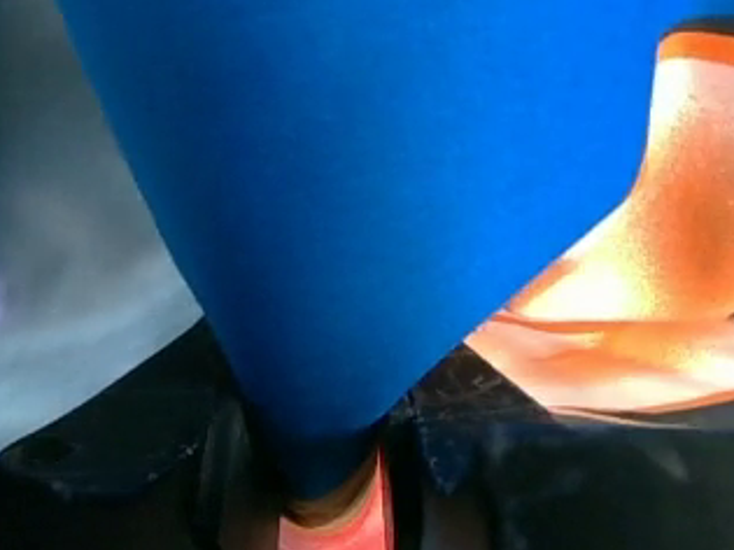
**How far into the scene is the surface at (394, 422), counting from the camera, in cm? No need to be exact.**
I'd say 9 cm.

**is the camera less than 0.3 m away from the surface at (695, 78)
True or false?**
true

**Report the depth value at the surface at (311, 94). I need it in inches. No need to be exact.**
3 in, roughly.

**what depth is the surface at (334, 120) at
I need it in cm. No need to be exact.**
That's 8 cm.

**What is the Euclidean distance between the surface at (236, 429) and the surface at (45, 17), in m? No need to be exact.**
0.21 m or so.

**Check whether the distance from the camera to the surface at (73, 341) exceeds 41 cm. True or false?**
false

